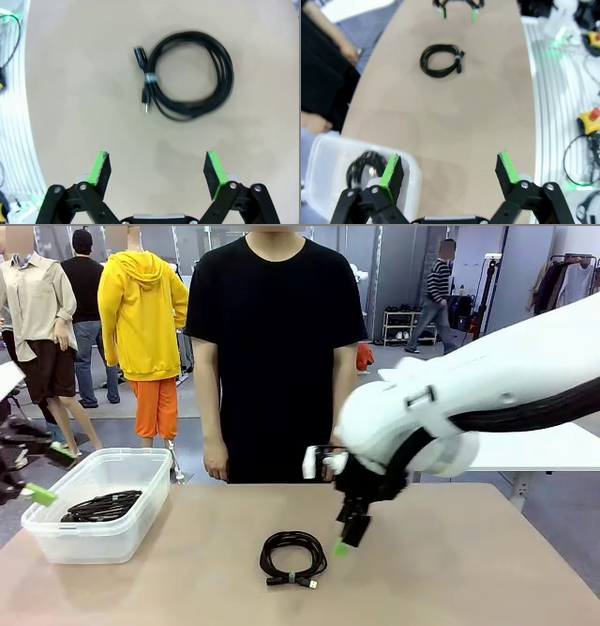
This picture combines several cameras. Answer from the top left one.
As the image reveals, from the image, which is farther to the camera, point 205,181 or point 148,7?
point 205,181

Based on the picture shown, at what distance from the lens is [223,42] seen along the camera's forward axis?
0.792 ft

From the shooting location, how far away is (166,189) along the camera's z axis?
0.27m

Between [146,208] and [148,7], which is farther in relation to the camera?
[146,208]

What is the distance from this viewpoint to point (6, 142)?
1.397 feet

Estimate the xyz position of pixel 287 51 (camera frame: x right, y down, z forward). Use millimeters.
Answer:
(274, -130, 236)

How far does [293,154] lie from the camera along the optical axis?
25.4 cm

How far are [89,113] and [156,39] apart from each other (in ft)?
0.52

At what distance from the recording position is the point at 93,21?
9.62 inches

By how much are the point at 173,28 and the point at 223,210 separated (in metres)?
0.25

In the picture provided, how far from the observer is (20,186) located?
437mm

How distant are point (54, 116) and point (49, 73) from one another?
0.08 metres

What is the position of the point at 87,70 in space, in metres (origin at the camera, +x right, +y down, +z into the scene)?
(-0.101, -0.074, 0.253)

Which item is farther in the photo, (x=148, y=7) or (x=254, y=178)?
(x=254, y=178)

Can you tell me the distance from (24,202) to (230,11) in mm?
777

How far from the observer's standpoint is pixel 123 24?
0.800 feet

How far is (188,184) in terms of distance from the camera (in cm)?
26.4

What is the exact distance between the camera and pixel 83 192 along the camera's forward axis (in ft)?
0.29

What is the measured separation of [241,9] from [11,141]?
28.03 inches

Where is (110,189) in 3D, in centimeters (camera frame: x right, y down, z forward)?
(-6.8, 12.6, 26.9)

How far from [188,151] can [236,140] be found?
3.42 inches
